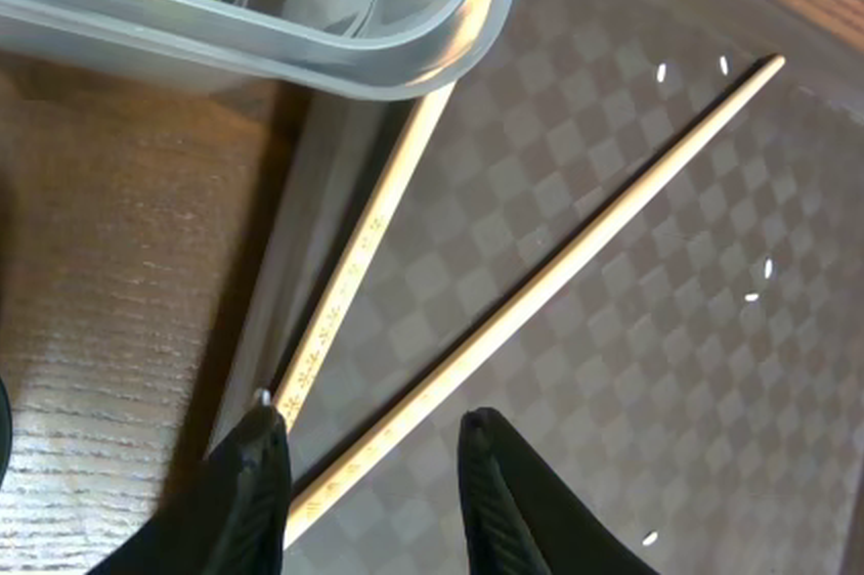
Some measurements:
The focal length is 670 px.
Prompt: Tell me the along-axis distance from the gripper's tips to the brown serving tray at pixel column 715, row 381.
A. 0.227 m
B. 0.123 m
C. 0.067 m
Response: B

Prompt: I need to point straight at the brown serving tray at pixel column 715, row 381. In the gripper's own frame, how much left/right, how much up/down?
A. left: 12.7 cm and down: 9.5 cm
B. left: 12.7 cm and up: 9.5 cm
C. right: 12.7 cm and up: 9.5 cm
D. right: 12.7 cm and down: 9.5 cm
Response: D

